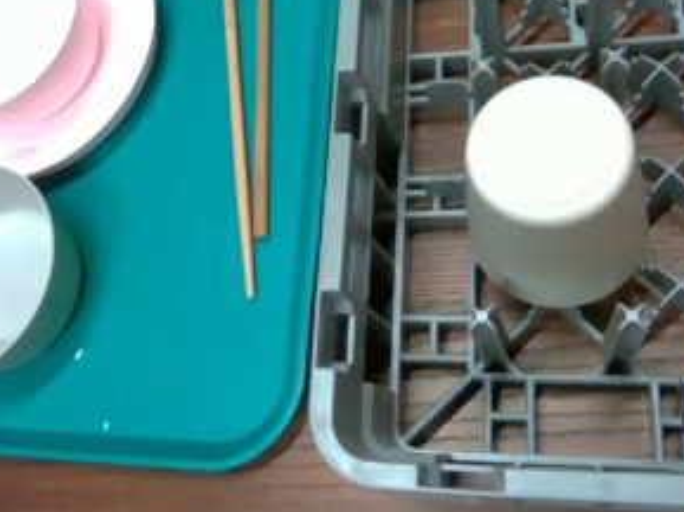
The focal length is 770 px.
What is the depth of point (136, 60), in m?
0.459
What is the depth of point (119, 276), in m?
0.434
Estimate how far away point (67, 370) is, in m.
0.422
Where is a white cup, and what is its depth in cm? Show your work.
Location: (557, 214)
Endpoints: (467, 192), (642, 192)
Apparent size = 642 − 467 = 175 px
Physical size ≈ 5.9 cm
Distance = focal length × physical size ÷ apparent size = 770 × 5.9 ÷ 175 = 26.0 cm
